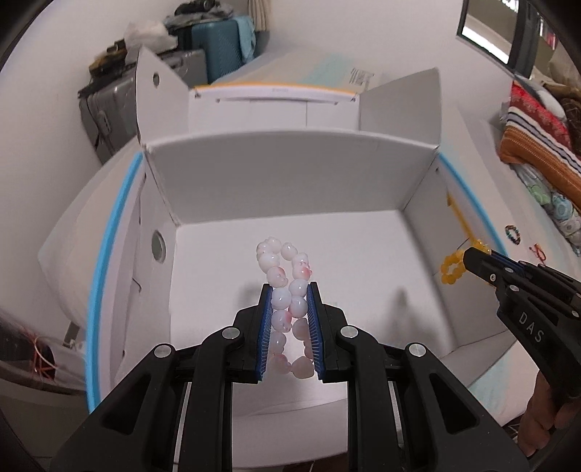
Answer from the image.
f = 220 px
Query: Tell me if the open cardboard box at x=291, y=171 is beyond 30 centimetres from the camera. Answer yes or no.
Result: no
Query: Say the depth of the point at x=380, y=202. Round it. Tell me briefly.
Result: It's roughly 29 centimetres from the lens.
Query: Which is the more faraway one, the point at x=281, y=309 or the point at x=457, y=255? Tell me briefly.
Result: It's the point at x=457, y=255.
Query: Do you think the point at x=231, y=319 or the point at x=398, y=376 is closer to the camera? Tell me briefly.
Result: It's the point at x=398, y=376.
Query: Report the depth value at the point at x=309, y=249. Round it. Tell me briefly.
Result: It's about 26 centimetres away.
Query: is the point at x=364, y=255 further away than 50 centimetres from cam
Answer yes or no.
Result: no
